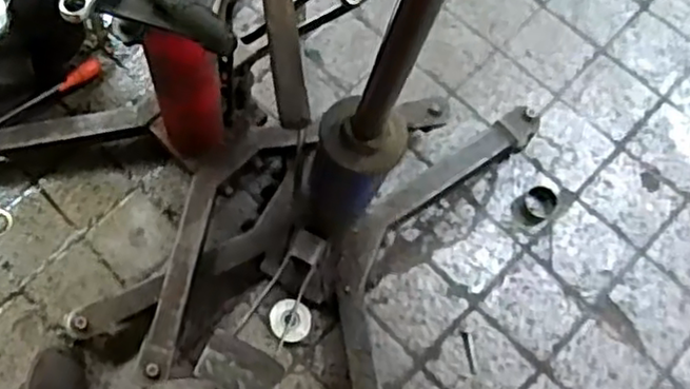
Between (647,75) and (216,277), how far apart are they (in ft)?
3.244

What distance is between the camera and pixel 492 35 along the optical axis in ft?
5.334

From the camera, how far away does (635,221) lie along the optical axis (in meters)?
1.563

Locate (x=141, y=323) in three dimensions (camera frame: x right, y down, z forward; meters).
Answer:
(-0.385, 0.242, 1.347)

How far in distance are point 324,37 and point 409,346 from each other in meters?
0.641

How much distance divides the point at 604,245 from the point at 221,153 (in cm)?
75.8

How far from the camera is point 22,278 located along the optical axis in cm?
134.4

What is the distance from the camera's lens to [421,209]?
1.464 meters

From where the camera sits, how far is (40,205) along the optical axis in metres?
1.390

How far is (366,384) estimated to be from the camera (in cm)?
131.6

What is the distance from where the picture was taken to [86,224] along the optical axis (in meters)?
1.399

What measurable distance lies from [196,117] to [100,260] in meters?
0.399

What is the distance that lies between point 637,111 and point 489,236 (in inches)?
16.50

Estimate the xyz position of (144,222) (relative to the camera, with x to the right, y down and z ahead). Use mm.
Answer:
(-401, 58, 1412)

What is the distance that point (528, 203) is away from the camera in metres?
1.533

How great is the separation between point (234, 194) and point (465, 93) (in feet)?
1.795

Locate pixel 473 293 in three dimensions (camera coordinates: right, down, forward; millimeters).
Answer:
(226, 179, 1470)

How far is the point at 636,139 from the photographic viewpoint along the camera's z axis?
1.603 meters
